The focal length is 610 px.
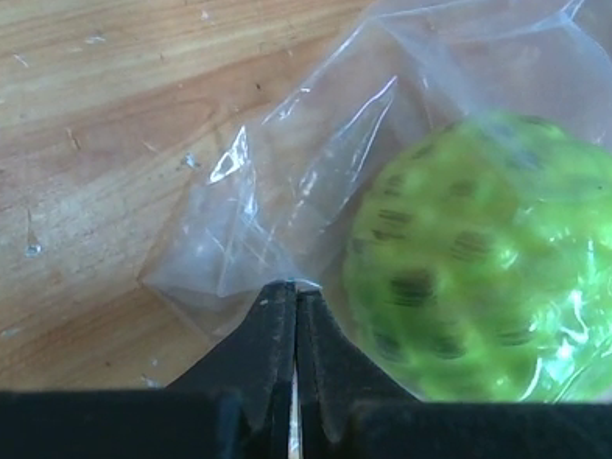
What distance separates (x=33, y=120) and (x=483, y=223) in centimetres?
9.5

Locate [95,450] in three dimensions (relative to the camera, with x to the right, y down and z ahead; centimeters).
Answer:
(-1.1, 1.2, 3.2)

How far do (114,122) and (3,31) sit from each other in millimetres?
27

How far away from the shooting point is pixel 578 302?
13.2cm

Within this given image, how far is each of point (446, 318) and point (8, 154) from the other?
0.309 feet

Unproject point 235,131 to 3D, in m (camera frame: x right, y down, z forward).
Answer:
(-0.017, -0.024, 0.147)

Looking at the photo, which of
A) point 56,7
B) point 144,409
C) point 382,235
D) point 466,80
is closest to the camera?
point 144,409

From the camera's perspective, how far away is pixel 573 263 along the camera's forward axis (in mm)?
132

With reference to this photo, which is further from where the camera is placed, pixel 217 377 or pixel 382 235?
pixel 382 235

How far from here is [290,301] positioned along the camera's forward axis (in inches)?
5.04

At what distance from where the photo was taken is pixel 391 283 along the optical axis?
0.449 ft

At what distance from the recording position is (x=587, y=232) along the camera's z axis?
0.440ft

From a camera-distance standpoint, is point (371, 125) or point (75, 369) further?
point (371, 125)

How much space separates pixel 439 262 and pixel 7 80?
0.095 metres

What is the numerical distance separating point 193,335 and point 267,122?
0.180ft

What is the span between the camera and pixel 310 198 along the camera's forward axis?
0.159m

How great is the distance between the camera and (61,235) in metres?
0.122

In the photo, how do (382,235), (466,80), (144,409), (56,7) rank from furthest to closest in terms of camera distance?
1. (466,80)
2. (382,235)
3. (56,7)
4. (144,409)

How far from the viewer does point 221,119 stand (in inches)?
5.67

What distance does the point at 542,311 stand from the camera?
0.129 meters

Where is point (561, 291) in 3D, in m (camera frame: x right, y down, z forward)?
(0.054, 0.013, 0.130)

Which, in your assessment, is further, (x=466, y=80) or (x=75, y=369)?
(x=466, y=80)
